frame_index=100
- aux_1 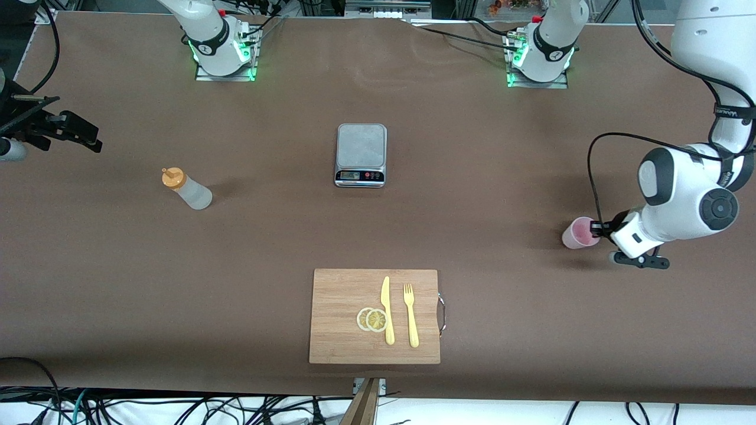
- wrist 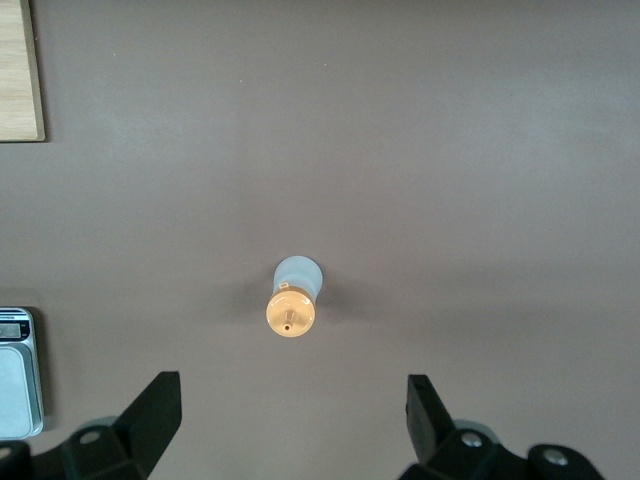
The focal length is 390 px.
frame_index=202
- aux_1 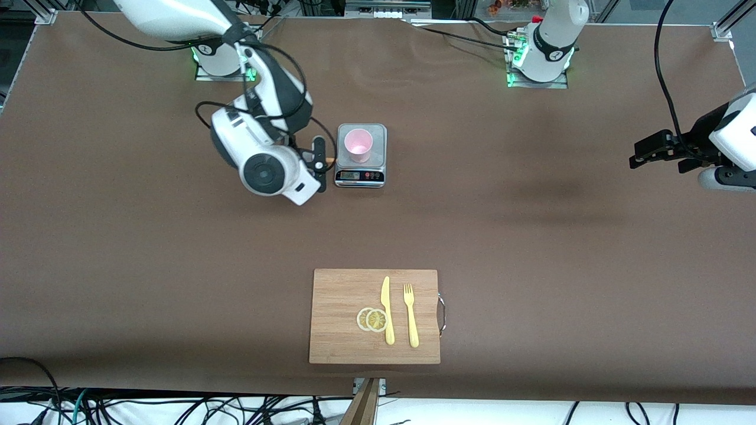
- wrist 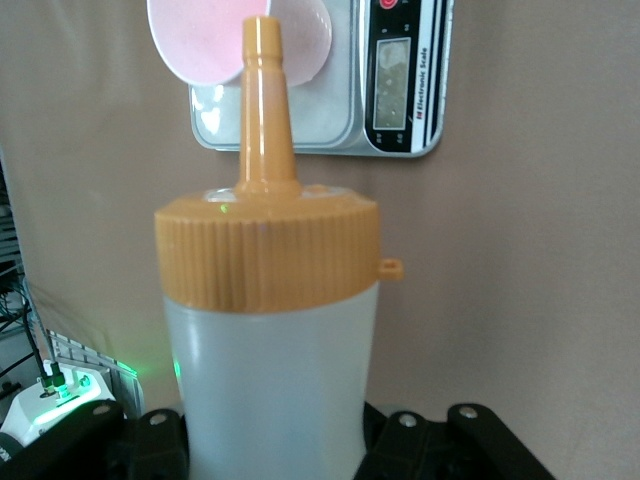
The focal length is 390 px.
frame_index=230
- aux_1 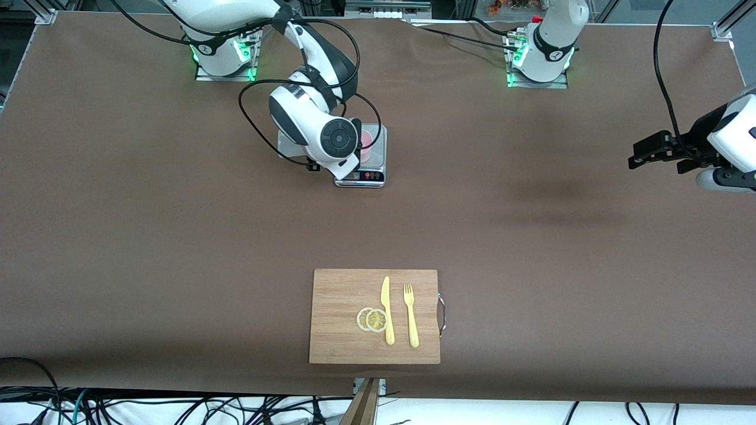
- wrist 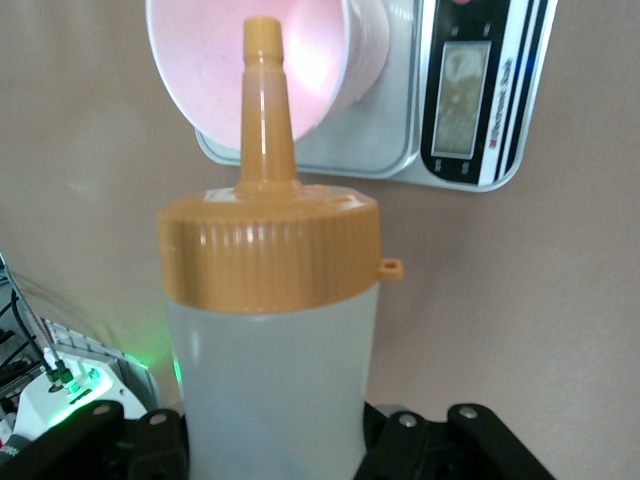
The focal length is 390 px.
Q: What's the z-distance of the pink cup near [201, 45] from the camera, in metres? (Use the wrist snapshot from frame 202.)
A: about 0.20 meters
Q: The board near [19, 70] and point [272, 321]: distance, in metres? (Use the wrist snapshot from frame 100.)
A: about 0.48 meters
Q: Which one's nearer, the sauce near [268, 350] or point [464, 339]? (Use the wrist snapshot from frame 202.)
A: the sauce near [268, 350]
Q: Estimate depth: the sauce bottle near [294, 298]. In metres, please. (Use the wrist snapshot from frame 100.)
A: about 0.42 meters
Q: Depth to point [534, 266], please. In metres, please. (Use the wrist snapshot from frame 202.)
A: about 0.25 meters
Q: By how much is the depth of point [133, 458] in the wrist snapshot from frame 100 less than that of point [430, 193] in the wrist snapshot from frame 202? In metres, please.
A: 0.15 meters
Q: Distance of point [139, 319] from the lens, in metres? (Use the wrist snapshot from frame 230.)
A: about 0.46 meters
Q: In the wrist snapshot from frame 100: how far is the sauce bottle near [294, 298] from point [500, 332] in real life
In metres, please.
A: about 0.36 meters
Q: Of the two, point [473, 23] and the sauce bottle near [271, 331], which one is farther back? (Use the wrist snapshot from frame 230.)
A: point [473, 23]
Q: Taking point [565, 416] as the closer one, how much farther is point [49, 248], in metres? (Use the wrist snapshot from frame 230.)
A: about 0.22 meters
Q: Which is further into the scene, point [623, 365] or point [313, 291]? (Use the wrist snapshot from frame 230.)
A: point [623, 365]
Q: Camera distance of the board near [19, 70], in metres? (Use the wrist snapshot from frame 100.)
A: about 0.52 meters
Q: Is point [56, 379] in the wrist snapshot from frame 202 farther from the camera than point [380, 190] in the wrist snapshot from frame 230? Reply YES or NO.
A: YES
